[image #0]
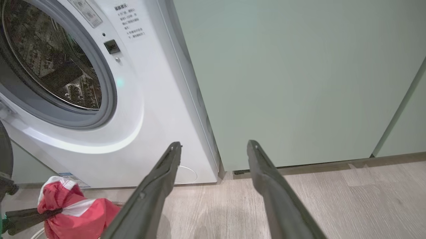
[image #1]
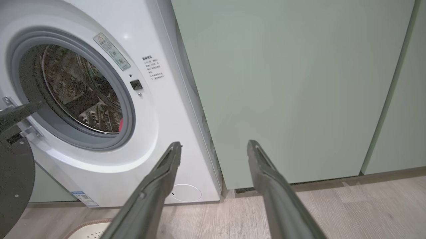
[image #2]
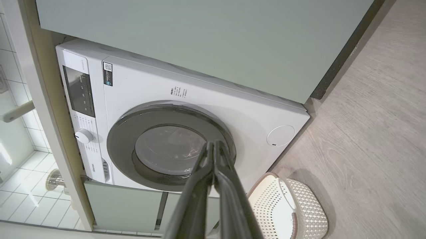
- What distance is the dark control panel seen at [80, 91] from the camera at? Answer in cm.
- 48.0 centimeters.
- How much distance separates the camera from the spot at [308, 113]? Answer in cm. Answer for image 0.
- 35.6 centimeters.
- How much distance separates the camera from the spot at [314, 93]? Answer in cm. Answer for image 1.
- 35.6 centimeters.
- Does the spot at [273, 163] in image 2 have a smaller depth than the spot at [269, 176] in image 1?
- No.
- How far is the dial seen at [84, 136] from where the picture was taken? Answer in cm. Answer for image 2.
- 56.0 centimeters.
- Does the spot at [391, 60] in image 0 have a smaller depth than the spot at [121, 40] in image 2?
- Yes.
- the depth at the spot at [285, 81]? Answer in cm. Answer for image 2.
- 52.1 centimeters.
